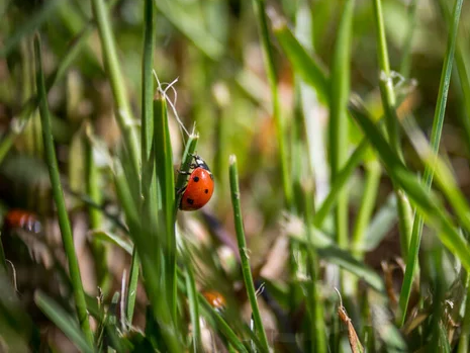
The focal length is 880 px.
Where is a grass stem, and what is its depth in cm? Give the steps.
Location: (59, 198)
Endpoints: (34, 40), (89, 341)
Size in pixels = sqrt((89 - 34)**2 + (341 - 40)**2) = 306 px
Actual size ~ 3.5 cm
Depth = focal length * actual size / size in pixels = 880 * 3.5 / 306 = 10.1 cm
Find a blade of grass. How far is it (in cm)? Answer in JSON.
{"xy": [433, 140], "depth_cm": 10.3}
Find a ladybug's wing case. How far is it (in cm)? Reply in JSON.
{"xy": [197, 190], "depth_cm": 11.6}
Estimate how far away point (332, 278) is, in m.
0.12
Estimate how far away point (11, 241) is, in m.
0.12
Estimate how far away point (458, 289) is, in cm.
10.7
